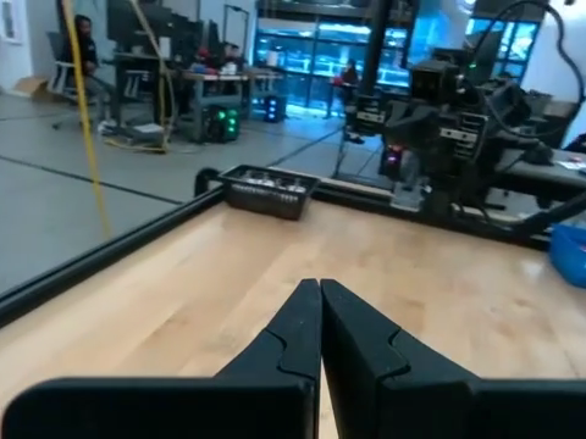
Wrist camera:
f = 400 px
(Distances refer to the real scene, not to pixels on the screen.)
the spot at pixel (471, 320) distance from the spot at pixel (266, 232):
29.7 cm.
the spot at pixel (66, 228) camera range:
219.4 cm.
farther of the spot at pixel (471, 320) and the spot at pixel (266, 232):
The spot at pixel (266, 232).
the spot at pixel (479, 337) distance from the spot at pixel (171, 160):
368.6 cm.
